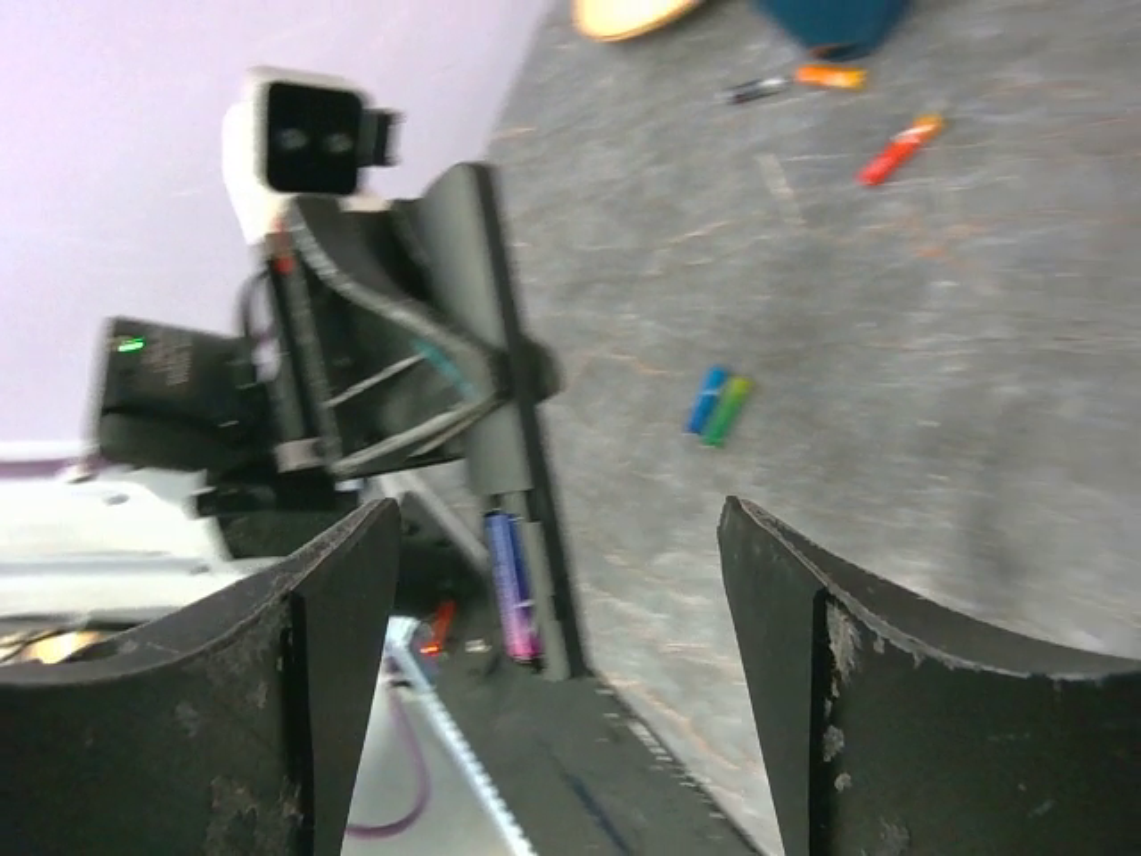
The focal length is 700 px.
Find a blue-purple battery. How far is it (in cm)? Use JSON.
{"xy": [505, 544], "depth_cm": 20.0}
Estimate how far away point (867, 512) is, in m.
0.335
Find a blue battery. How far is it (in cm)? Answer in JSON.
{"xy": [715, 382], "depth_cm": 40.9}
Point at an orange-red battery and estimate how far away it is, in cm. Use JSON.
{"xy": [910, 141], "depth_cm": 35.5}
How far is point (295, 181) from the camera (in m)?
0.267
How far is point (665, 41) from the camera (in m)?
0.527
